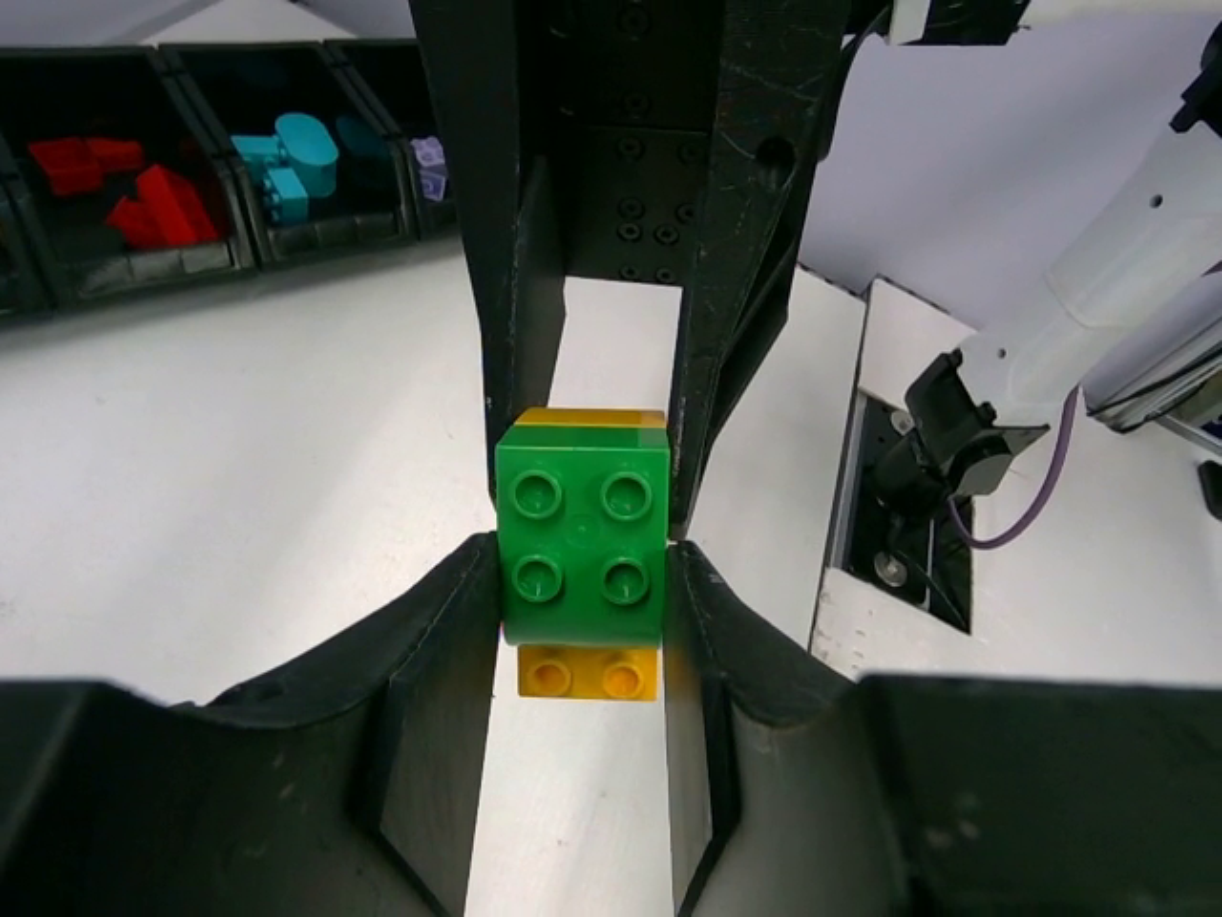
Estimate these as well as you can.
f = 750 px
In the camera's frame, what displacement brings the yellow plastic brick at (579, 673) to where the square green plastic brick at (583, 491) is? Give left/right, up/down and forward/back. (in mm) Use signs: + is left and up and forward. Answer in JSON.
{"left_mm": -2, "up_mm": 40, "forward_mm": -28}

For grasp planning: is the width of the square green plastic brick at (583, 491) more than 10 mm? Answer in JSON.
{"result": true}

